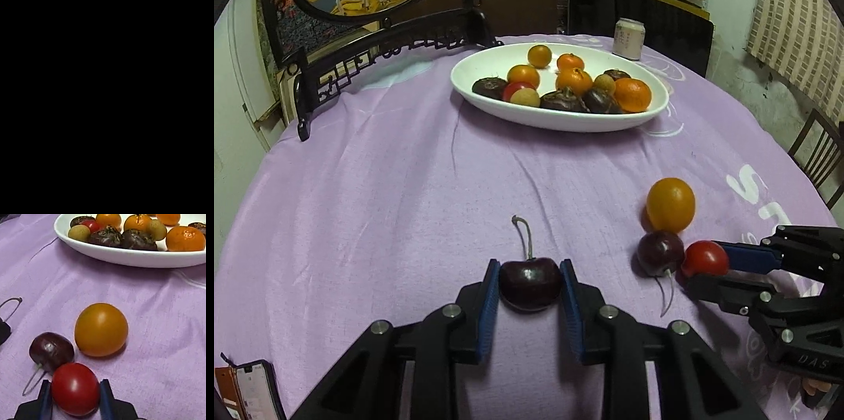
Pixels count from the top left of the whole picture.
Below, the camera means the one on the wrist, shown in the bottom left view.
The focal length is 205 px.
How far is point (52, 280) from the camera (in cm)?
22.0
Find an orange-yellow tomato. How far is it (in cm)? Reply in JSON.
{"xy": [101, 329], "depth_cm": 13.0}
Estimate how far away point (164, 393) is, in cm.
11.9
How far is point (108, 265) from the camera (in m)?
0.218
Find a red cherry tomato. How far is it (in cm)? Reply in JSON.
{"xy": [75, 389], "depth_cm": 10.9}
